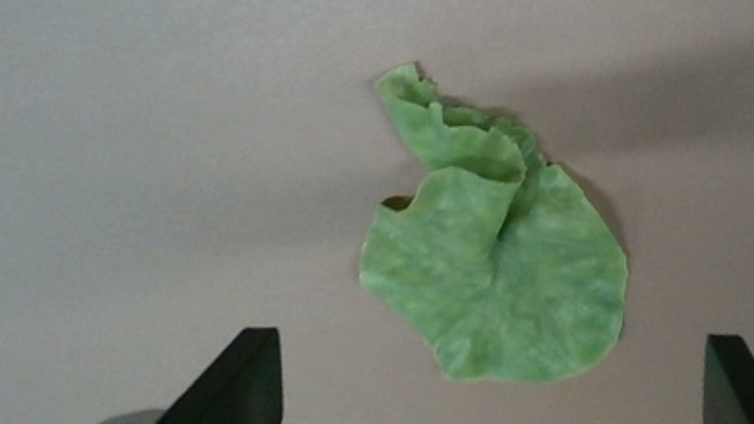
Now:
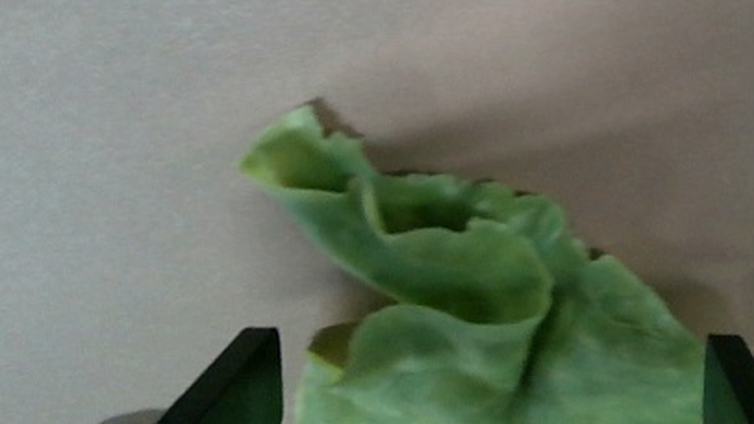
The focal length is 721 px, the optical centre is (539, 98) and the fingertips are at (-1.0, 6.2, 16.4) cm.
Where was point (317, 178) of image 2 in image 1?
[413, 99]
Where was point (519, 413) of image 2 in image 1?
[495, 255]
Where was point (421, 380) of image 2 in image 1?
[448, 216]
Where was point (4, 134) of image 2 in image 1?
[236, 61]
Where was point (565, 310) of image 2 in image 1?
[530, 190]
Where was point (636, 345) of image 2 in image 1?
[565, 216]
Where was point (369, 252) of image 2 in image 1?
[433, 142]
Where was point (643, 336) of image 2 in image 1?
[570, 210]
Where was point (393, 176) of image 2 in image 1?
[450, 107]
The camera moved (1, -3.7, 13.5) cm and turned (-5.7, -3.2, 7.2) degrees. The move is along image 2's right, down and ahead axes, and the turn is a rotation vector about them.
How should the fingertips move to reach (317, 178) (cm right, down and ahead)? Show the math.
In image 1: (413, 99)
Lens distortion: small
Corrected for the turn = (413, 99) rotated by (5.7, 3.2, -7.2) degrees = (450, 41)
Shift in y = 41 − 178 = -137 px
Pixels from centre = 41 − 98 = -57 px
Depth = (focal length × move down − pixels from centre × move ahead) ÷ shift = (721 × (-3.7) − (-57) × 13.5) ÷ (-137) = (-2667.7 − (-769.5)) ÷ (-137) = -1898.2 ÷ (-137) = 13.9 cm
Right of the camera = (x − centre x) × depth ÷ focal length = (317 − 539) × 13.9 ÷ 721 = -4.3 cm
Down from the camera = (y − centre y) × depth ÷ focal length = (178 − 98) × 13.9 ÷ 721 = 1.5 cm
From the fingertips = (right, down, depth) − fingertips = (-4.3, 1.5, 13.9) − (-1.0, 6.2, 16.4) = (-3.3, -4.7, -2.5) cm
If I closed now, would that point be between the fingertips? no
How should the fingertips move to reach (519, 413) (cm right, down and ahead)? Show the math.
In image 1: (495, 255)
Lens distortion: small
Corrected for the turn = (495, 255) rotated by (5.7, 3.2, -7.2) degrees = (551, 183)
Shift in y = 183 − 413 = -230 px
Pixels from centre = 183 − 98 = 85 px
Depth = (focal length × move down − pixels from centre × move ahead) ÷ shift = (721 × (-3.7) − 85 × 13.5) ÷ (-230) = (-2667.7 − 1147.5) ÷ (-230) = -3815.2 ÷ (-230) = 16.6 cm
Right of the camera = (x − centre x) × depth ÷ focal length = (519 − 539) × 16.6 ÷ 721 = -0.5 cm
Down from the camera = (y − centre y) × depth ÷ focal length = (413 − 98) × 16.6 ÷ 721 = 7.3 cm
From the fingertips = (right, down, depth) − fingertips = (-0.5, 7.3, 16.6) − (-1.0, 6.2, 16.4) = (0.5, 1.1, 0.2) cm
If I closed now, would that point be between the fingertips? maybe
